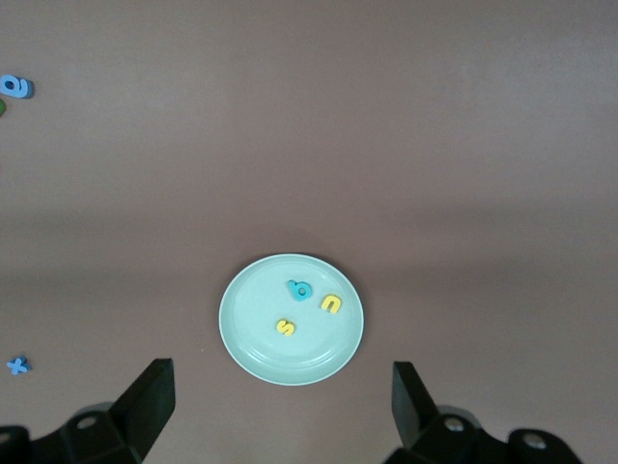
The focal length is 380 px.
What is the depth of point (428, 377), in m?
0.558
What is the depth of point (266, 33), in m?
0.443
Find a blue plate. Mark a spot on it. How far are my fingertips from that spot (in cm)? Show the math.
Where the fingertips would meet: at (286, 369), depth ≈ 16.4 cm
Blue plate: at (286, 340), depth ≈ 54.1 cm
Forward = object depth − fingertip depth = 54.1 − 16.4 = 37.7 cm
Right of the fingertips ≈ -2.5 cm
Down from the fingertips ≈ 9.5 cm
Straight-line distance = √(forward² + right² + down²) = √(37.7² + (-2.5)² + 9.5²) = 39.0 cm
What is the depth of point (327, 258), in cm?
51.3
